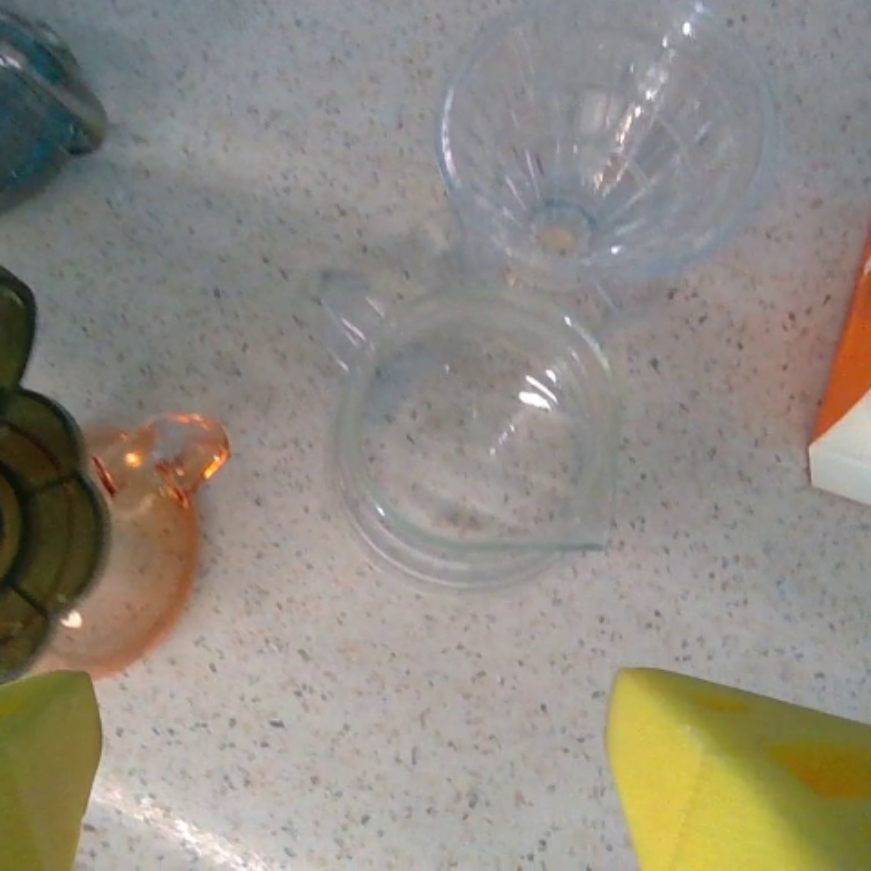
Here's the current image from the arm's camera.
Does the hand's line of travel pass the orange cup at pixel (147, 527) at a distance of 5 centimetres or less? no
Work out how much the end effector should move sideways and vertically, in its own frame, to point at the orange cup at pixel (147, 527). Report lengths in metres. 0.083 left / 0.092 down
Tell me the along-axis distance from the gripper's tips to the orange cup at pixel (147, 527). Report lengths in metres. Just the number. 0.185
